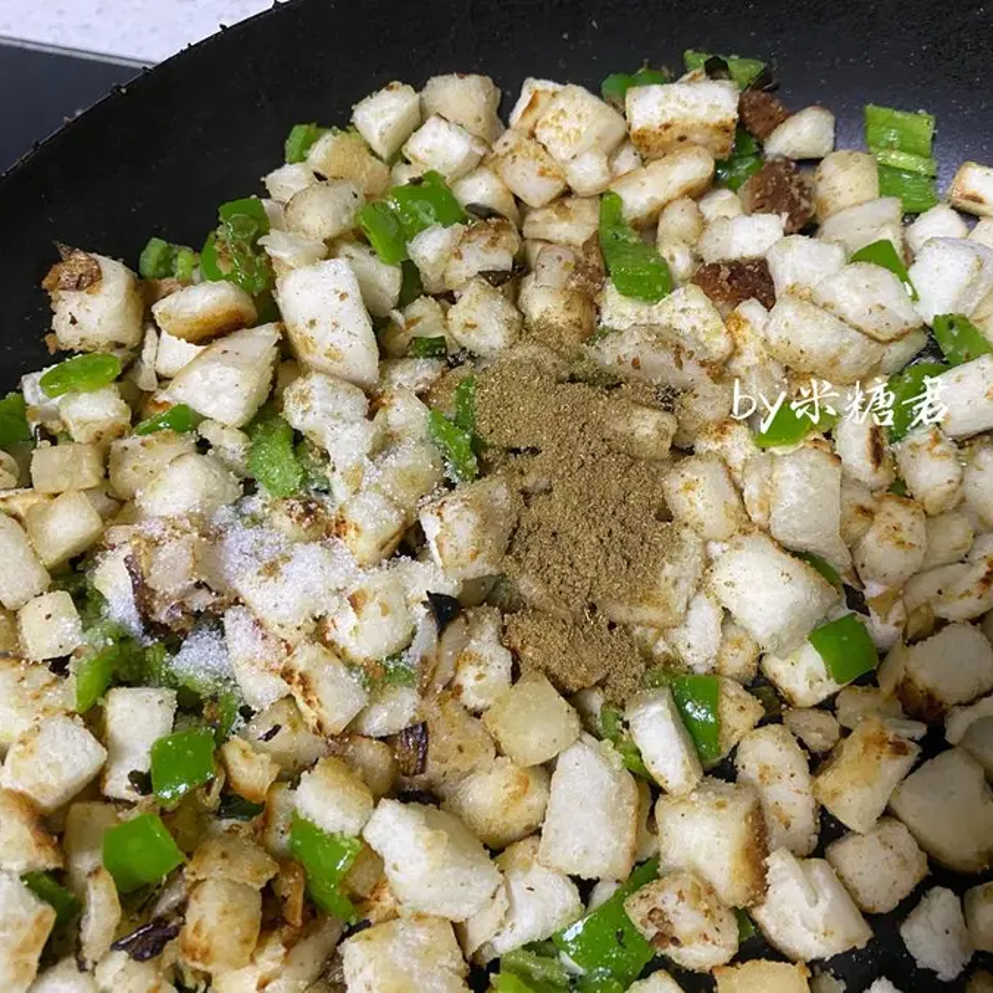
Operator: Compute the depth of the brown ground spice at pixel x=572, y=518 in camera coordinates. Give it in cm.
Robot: Around 22.5 centimetres
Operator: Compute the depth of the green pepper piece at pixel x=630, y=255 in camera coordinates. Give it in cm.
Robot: Around 25.8 centimetres
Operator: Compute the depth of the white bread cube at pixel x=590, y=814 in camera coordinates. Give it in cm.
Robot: Around 21.4 centimetres
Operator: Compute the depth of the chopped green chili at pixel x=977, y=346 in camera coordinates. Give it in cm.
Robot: Around 25.0 centimetres
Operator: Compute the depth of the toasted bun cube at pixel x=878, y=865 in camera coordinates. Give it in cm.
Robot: Around 21.8 centimetres
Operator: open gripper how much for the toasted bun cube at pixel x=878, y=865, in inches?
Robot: Around 0.6 inches
